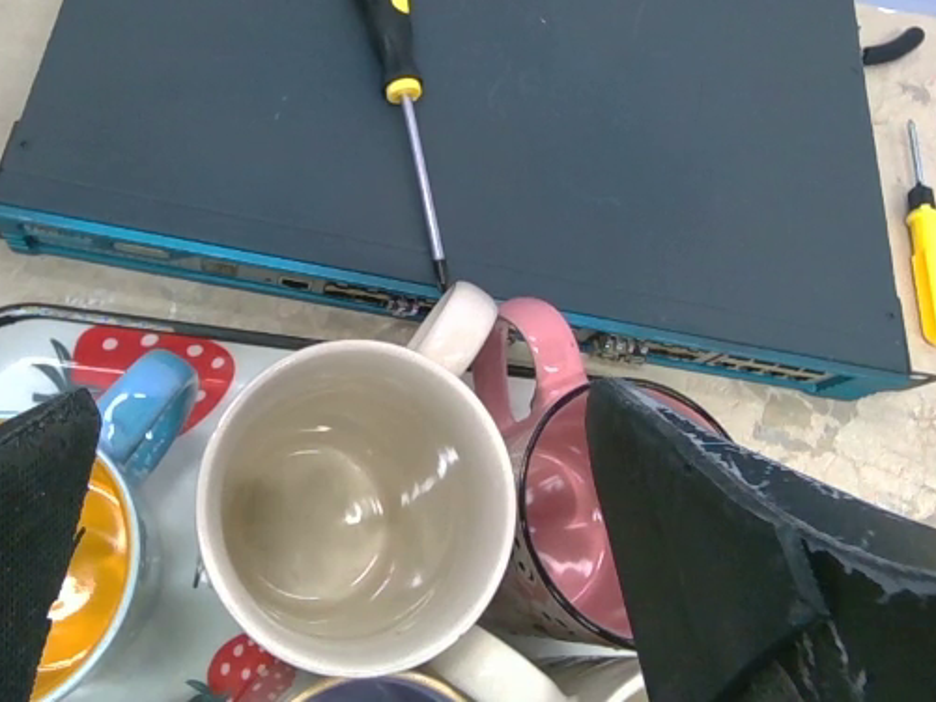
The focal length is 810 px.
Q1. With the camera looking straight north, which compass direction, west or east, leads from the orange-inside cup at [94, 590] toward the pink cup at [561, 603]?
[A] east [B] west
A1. [A] east

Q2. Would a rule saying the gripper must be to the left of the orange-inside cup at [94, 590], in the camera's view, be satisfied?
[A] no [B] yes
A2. [A] no

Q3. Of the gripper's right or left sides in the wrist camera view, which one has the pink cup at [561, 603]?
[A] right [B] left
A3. [A] right

